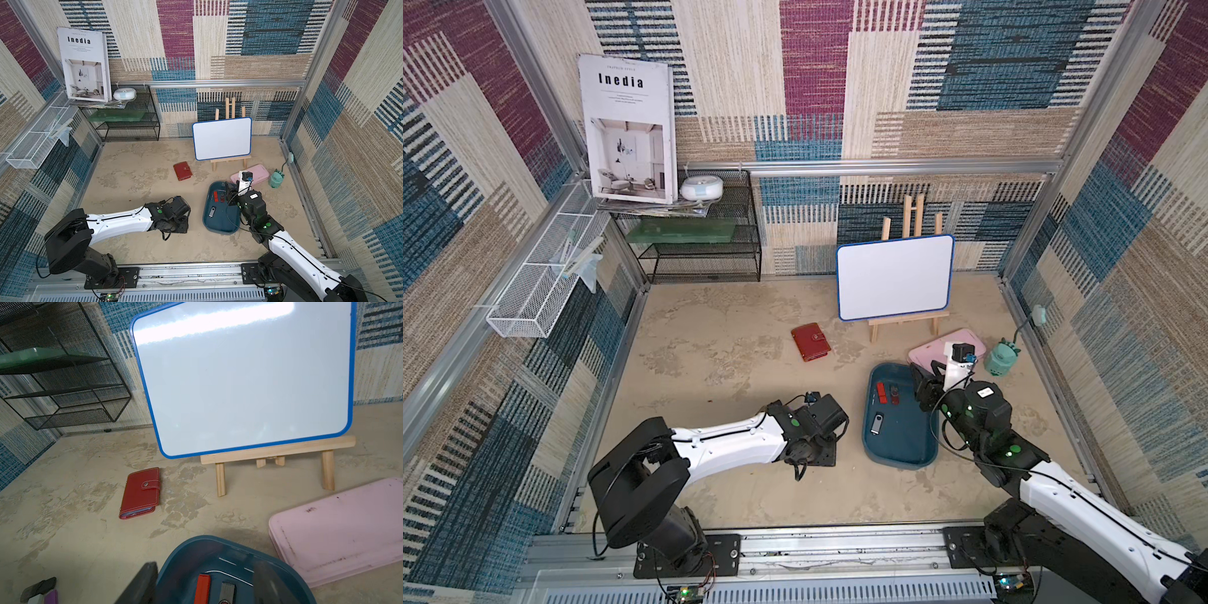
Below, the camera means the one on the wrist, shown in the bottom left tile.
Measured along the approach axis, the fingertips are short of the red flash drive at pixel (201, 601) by 9 centimeters.
